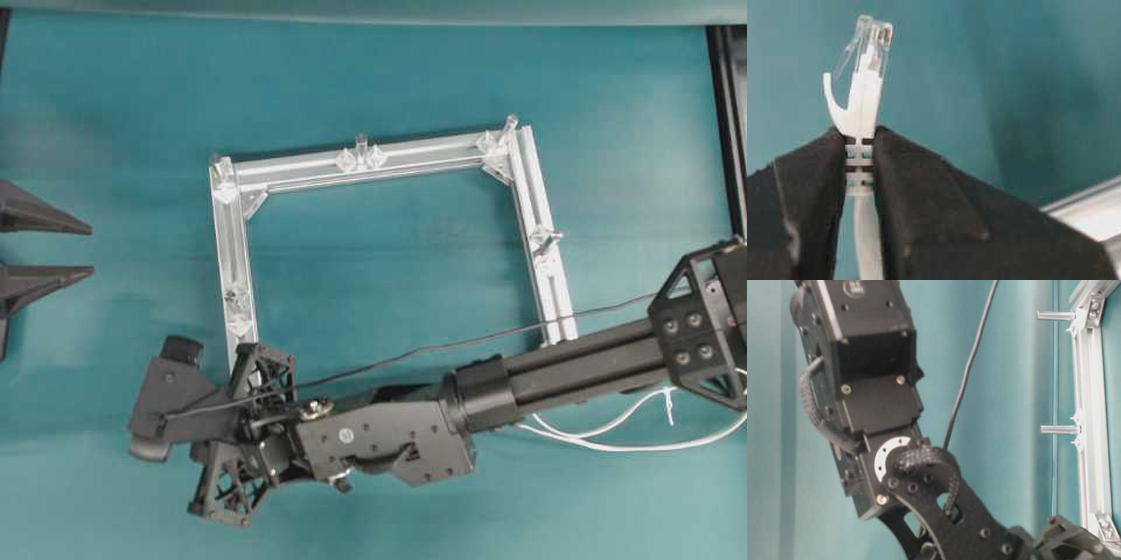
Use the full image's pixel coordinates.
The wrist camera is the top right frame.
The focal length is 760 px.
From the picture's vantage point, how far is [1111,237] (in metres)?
0.199

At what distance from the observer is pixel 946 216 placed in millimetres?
96

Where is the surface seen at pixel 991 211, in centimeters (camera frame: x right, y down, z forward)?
(0.7, 0.9, 9.8)

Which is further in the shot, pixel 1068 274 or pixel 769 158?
pixel 769 158

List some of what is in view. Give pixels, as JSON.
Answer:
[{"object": "white cable", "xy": [862, 99]}]

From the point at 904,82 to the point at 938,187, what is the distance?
0.395ft

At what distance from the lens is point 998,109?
0.225 m

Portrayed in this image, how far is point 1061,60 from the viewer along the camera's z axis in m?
0.226

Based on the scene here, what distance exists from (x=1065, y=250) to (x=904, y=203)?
24 mm

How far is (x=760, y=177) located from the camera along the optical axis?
0.109m

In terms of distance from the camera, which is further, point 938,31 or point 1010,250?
point 938,31

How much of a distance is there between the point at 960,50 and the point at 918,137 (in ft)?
0.094

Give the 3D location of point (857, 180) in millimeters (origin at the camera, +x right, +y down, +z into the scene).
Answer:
(-16, 8, 158)

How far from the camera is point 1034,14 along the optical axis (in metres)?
0.227

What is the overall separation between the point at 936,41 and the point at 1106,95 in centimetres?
5.2

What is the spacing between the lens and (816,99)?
0.737 feet

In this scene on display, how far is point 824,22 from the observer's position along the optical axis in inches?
8.89

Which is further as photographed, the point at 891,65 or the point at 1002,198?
the point at 891,65
